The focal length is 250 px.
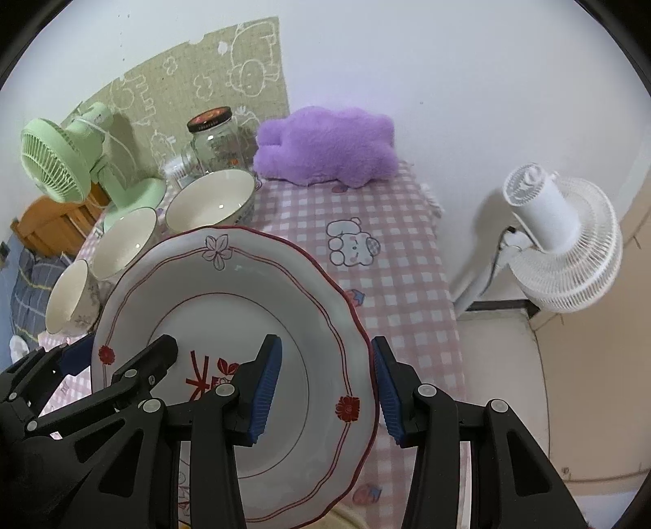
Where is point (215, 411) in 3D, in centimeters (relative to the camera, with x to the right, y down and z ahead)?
(-3.4, 4.1, 6.5)

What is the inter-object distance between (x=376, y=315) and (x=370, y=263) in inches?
2.61

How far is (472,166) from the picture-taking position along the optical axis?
0.419m

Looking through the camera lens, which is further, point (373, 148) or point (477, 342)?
point (477, 342)

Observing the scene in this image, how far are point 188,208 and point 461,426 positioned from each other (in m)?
0.365

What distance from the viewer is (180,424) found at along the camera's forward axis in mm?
60

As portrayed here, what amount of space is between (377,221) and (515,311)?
3.625 feet

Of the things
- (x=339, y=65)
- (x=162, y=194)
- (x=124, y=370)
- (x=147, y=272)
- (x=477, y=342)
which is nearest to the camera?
(x=124, y=370)

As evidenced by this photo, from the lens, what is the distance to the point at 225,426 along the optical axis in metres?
0.062

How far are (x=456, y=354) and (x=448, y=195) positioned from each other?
0.406m

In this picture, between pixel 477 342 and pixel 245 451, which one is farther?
pixel 477 342

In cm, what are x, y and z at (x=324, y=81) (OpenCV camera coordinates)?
(0.2, -31.9, 31.4)

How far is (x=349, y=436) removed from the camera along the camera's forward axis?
0.306ft

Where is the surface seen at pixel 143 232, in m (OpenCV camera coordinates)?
(-0.264, -0.068, 0.294)

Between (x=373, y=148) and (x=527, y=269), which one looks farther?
(x=527, y=269)

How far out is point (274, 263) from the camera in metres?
0.128

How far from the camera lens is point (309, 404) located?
0.369ft

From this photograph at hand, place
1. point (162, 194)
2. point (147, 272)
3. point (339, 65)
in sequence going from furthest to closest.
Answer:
point (162, 194) > point (339, 65) > point (147, 272)

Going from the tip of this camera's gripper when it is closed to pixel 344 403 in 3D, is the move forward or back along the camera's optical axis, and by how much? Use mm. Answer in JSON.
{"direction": "back", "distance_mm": 27}

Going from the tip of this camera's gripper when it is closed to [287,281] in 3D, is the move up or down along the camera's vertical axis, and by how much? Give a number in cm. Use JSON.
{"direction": "up", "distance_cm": 3.5}

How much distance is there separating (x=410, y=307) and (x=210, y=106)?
461mm

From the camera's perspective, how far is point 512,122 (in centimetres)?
31.1

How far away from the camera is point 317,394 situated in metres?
0.113

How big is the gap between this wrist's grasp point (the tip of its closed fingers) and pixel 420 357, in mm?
140

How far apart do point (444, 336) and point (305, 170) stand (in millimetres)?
294

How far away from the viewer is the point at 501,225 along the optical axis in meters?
0.543

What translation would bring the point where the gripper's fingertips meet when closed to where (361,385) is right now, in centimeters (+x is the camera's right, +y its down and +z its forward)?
(1.5, 0.9, -2.9)
